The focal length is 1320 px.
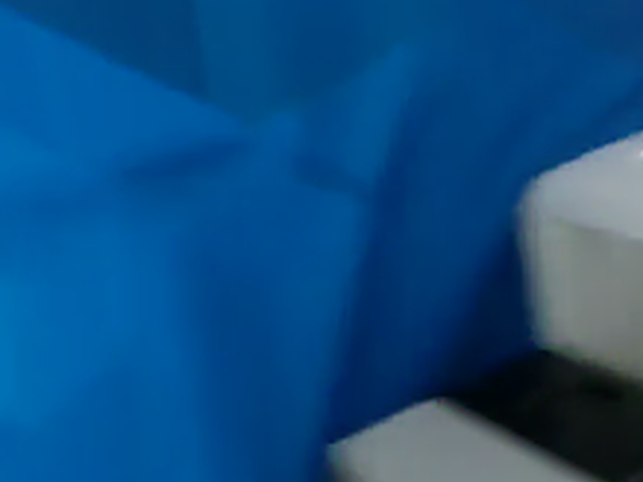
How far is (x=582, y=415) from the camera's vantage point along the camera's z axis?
30.0 centimetres

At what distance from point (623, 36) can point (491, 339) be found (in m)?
0.082

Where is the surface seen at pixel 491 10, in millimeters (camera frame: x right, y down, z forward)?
(40, -54, 322)

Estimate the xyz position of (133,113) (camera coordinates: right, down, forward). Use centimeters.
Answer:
(-4.0, -2.7, 28.3)

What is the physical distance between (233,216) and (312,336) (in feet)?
0.122

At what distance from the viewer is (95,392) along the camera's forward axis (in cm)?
29.2

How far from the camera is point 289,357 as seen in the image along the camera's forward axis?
314 millimetres

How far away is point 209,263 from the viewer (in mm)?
299

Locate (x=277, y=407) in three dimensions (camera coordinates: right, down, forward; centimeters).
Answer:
(-1.0, 4.0, 31.4)

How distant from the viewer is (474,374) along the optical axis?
33.9 centimetres

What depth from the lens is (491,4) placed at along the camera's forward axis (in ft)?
1.054

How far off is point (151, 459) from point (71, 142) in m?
0.076

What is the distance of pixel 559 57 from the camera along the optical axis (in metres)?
0.333

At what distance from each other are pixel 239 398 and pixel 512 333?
78 millimetres

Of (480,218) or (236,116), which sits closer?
(236,116)

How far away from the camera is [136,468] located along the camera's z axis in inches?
11.80

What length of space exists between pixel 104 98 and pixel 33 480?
8.5cm

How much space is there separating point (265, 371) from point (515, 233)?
7.5cm

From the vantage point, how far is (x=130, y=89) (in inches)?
11.10

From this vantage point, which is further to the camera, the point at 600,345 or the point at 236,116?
the point at 600,345
